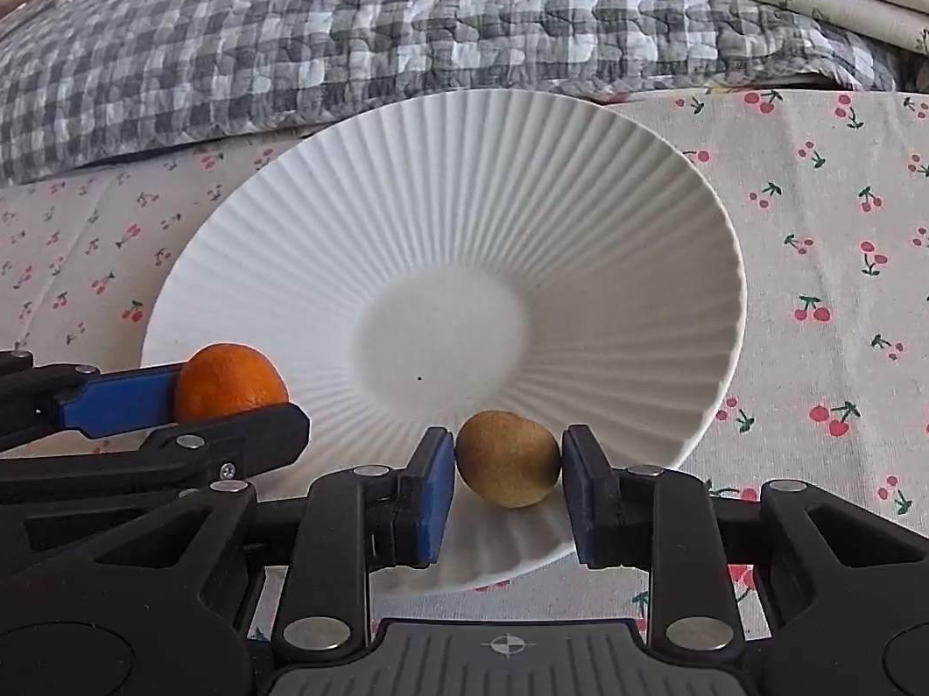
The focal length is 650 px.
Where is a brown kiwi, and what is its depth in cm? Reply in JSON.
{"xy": [510, 458], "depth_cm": 13.1}
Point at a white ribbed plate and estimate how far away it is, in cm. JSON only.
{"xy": [510, 189], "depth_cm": 26.6}
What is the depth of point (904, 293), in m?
0.226
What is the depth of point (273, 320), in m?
0.244
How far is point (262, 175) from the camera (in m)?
0.271
